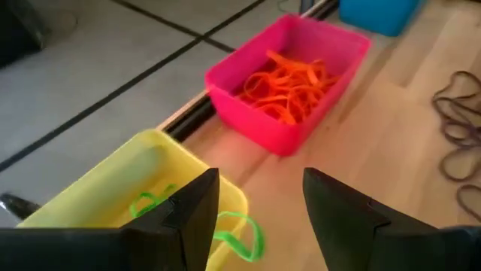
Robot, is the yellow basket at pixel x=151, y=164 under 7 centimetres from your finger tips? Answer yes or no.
No.

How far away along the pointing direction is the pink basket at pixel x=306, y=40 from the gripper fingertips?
Roughly 28.3 centimetres.

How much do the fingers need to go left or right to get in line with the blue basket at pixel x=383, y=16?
Right by 22.1 centimetres.

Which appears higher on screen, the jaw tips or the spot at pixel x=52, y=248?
The jaw tips.

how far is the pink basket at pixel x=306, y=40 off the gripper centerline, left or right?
Right by 8.2 centimetres.

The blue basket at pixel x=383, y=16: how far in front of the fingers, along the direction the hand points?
Roughly 34.3 centimetres.

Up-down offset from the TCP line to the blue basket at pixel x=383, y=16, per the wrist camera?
Up by 10.7 centimetres.

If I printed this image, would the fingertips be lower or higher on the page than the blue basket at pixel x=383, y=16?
Lower.

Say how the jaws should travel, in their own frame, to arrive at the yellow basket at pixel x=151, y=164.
Left by 10.2 centimetres / down by 5.4 centimetres / forward by 12.5 centimetres.

